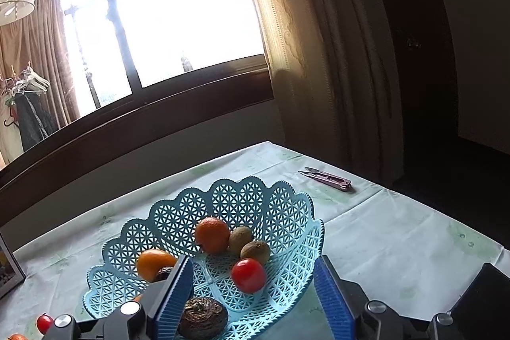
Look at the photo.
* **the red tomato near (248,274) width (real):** 0.030 m
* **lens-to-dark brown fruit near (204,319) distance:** 0.162 m
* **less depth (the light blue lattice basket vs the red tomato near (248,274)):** The red tomato
